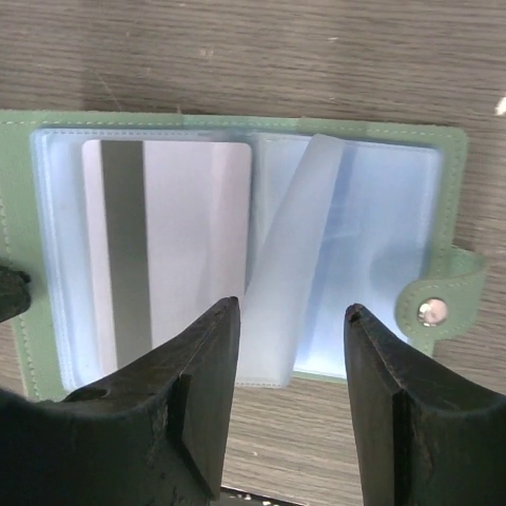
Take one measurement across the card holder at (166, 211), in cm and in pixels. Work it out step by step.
Physical span ≈ 15.0 cm
Opposite edges: (1, 255), (453, 232)
Apparent span = √((453 − 1)² + (255 − 232)²) = 453 px
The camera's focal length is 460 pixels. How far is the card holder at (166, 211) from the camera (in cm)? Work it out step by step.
Depth = focal length × physical span ÷ apparent span = 460 × 15.0 ÷ 453 = 15.2 cm
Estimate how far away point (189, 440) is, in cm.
8.1
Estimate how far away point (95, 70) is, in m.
0.169
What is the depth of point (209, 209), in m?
0.163
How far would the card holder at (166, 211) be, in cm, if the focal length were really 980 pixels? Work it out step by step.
Depth = focal length × physical span ÷ apparent span = 980 × 15.0 ÷ 453 = 32.5 cm
